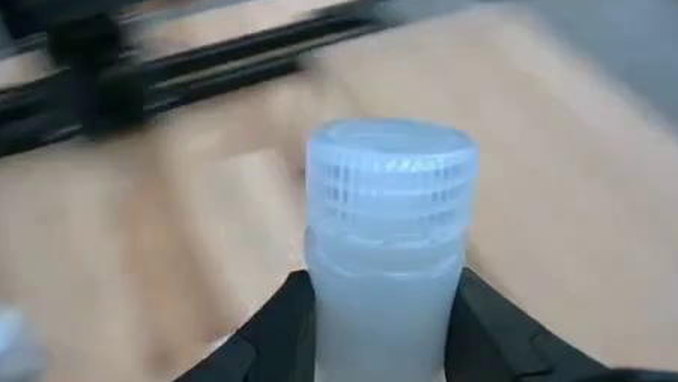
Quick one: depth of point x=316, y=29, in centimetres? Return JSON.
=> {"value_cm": 66.7}
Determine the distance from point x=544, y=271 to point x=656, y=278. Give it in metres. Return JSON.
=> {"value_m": 0.063}
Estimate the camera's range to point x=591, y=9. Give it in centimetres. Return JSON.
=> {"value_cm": 201.6}
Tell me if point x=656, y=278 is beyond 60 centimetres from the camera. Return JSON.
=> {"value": false}
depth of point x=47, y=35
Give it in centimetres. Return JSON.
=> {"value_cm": 43.6}
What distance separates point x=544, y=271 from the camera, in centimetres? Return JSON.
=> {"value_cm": 28.0}
